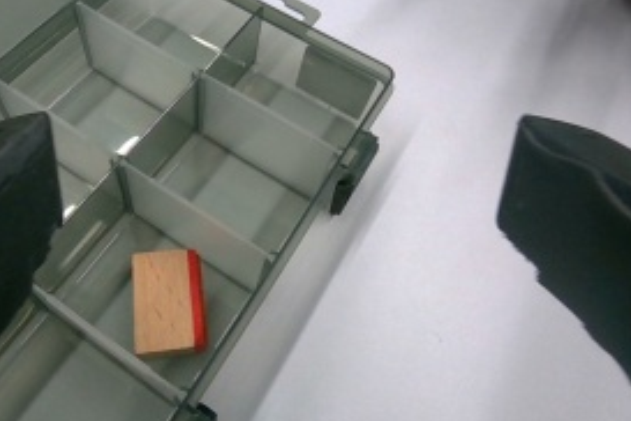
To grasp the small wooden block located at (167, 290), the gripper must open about 23 mm.
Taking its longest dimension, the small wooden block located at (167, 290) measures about 35 mm.
